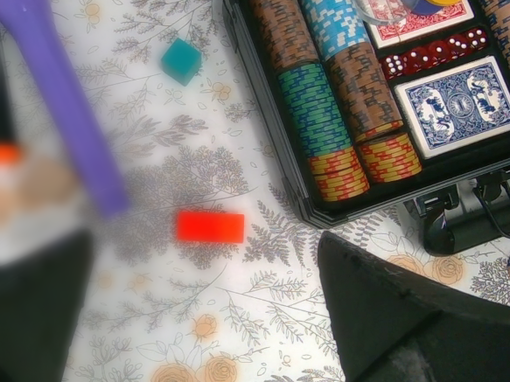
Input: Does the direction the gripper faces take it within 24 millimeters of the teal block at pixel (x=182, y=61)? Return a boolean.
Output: False
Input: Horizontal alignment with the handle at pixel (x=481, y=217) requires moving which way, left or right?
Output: right
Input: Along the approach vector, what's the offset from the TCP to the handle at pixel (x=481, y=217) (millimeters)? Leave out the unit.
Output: 99
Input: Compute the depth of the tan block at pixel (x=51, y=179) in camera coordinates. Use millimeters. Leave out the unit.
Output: 296
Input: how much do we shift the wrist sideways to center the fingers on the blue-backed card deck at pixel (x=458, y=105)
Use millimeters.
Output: right by 211
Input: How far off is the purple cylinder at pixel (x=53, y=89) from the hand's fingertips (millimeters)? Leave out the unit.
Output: 219
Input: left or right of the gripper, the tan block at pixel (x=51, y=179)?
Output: left
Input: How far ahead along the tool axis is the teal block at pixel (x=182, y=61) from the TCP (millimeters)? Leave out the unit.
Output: 202
